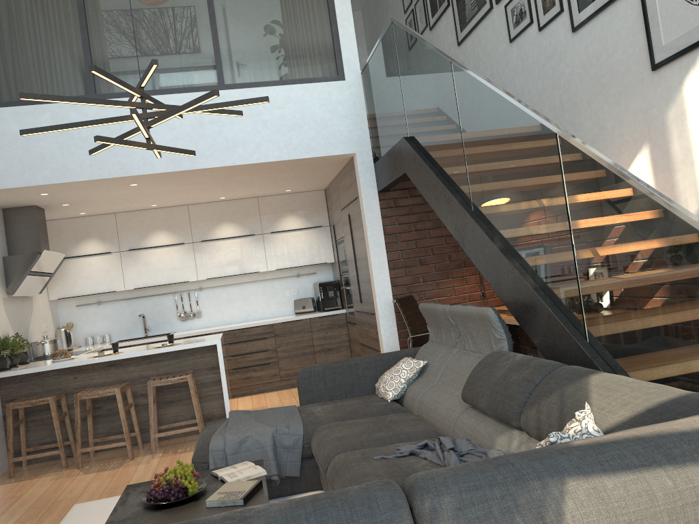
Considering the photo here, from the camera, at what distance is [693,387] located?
2.05m

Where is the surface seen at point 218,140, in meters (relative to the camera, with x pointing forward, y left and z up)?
(5.52, 1.20, 1.10)

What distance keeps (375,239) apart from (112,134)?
100 inches

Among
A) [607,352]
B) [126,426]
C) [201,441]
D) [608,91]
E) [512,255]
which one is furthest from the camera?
[126,426]

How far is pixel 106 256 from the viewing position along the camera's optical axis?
7.27 metres

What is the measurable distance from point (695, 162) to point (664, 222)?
1658 millimetres

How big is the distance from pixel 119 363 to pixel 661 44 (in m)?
4.88

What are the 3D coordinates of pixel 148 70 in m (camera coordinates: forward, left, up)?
(2.73, 0.90, 0.86)

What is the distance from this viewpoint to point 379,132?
5.59 m

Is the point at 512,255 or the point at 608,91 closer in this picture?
the point at 512,255

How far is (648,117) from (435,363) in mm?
2033

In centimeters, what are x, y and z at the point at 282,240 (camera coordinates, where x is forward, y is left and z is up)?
(766, 84, 27)

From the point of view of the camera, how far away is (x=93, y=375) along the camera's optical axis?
5.44m

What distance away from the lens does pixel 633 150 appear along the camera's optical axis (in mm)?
3927

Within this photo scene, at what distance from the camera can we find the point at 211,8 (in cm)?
558

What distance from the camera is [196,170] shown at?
5515 millimetres

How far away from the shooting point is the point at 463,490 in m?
1.36

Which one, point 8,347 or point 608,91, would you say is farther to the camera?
point 8,347

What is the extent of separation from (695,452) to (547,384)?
3.15 ft

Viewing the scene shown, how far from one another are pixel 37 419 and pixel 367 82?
14.1 ft

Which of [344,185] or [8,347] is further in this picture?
[344,185]

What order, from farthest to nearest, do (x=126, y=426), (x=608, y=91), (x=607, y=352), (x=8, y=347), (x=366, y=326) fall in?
(x=366, y=326)
(x=8, y=347)
(x=126, y=426)
(x=608, y=91)
(x=607, y=352)

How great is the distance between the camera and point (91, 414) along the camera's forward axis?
17.2ft
